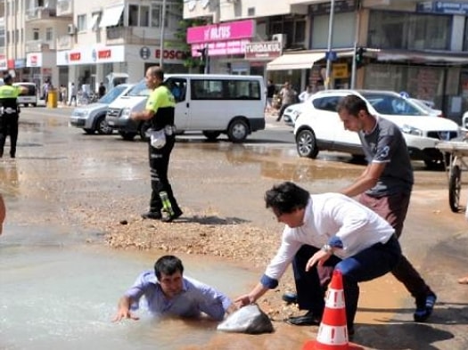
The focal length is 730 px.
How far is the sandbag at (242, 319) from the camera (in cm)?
486.7
